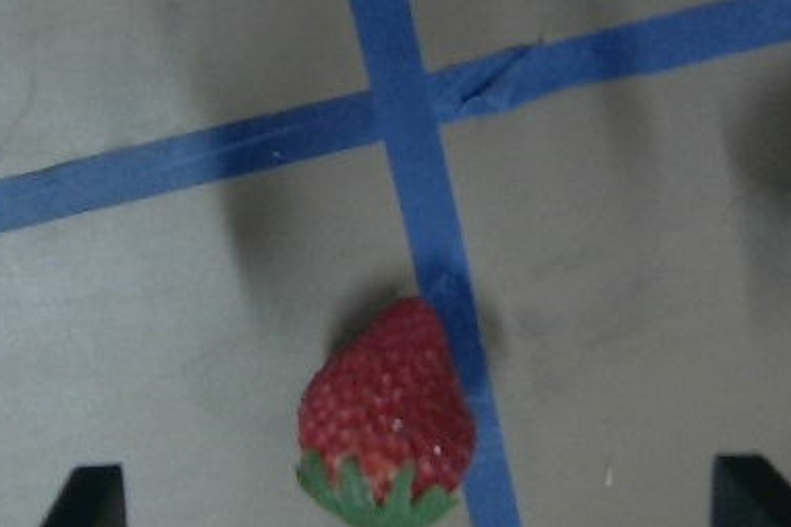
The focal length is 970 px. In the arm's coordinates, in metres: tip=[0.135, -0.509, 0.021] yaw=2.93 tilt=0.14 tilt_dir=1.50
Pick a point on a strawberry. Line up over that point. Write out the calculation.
Strawberry: pixel (385, 413)
Going straight down, the gripper lands at: (412, 483)
Error right in the picture ≈ -0.004 m
Error up in the picture ≈ 0.011 m
Picture right, in the arm's axes = (cos(yaw), sin(yaw)) = (cos(2.93), sin(2.93)) = (-0.978, 0.210)
Picture up, in the arm's axes = (-sin(yaw), cos(yaw)) = (-0.210, -0.978)
Move = error right * picture right + error up * picture up = -0.004 * (-0.978, 0.210) + 0.011 * (-0.210, -0.978) = (0.002, -0.012) m
New position = tip + move = (0.135, -0.509) + (0.002, -0.012) = (0.137, -0.521) m
Distance to move = sqrt(0.002^2 + (-0.012)^2) = 0.012 m
Lined up before moving (within 0.02 m)? 0.012 < 0.02, so yes
